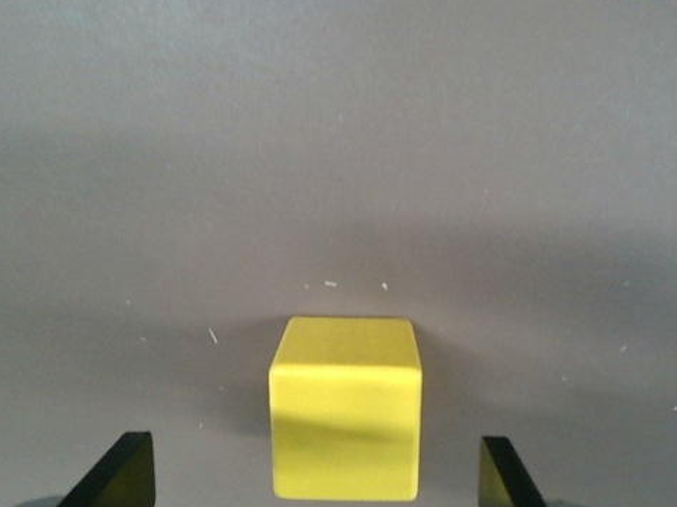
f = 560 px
[request] How wide is the yellow block, for grasping purposes in cm? Number only.
[reply] 5.0
[request] From the camera, how far is the table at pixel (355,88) in cm? Number only.
[reply] 20.5
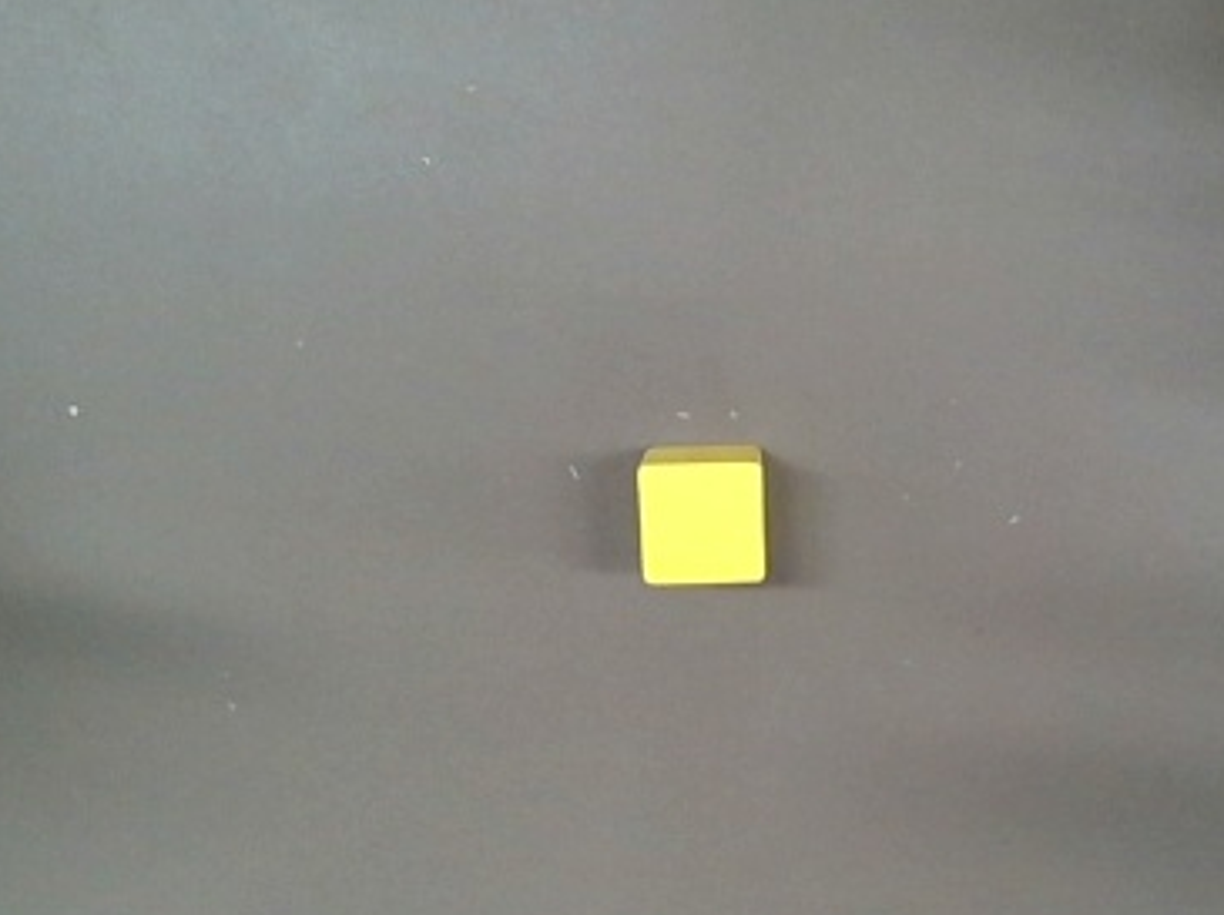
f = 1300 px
[request] From the camera, how far is the yellow block in cm? Number only.
[reply] 51.8
